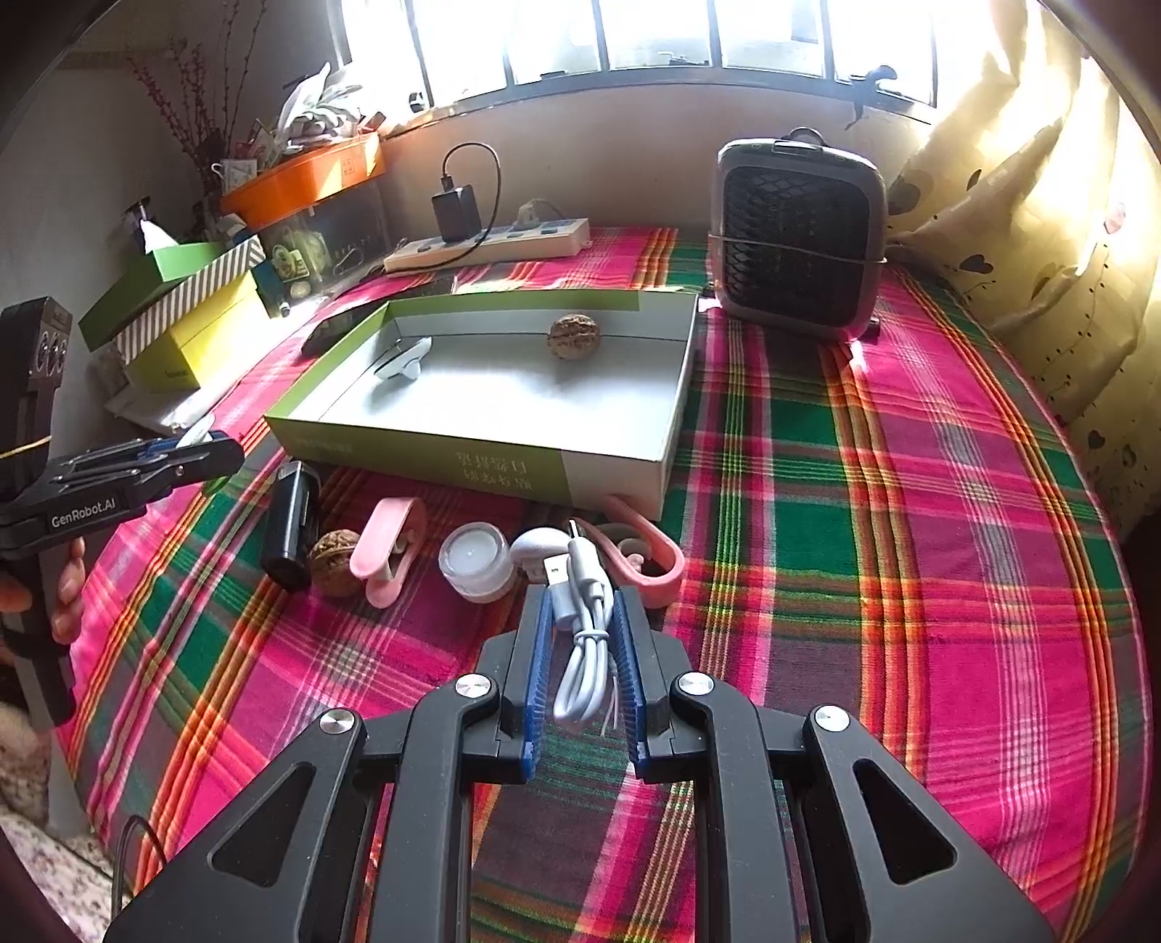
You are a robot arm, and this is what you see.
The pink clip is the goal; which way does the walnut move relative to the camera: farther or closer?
Closer
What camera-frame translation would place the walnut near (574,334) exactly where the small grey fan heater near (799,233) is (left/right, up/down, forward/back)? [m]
Right: 0.139m, up: 0.066m, back: 0.036m
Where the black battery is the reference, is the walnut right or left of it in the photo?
Right
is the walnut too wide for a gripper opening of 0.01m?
Yes
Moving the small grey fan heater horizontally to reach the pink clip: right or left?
Left
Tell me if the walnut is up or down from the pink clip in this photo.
Up
